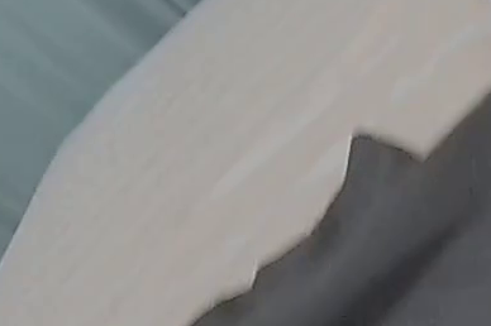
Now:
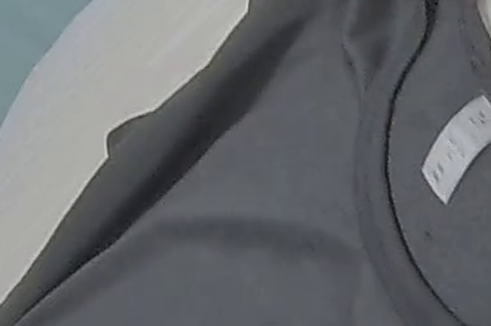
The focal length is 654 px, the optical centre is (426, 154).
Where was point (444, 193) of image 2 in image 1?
out of view
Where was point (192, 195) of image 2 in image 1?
out of view
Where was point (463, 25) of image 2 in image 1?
out of view
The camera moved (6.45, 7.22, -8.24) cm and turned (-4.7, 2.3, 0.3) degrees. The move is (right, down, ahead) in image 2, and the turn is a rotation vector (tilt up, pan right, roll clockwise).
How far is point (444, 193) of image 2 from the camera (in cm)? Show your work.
Match in image 1: out of view, so can't triangulate
Depth ≈ 19.3 cm
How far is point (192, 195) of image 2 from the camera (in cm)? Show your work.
Match in image 1: out of view, so can't triangulate
Depth ≈ 30.5 cm
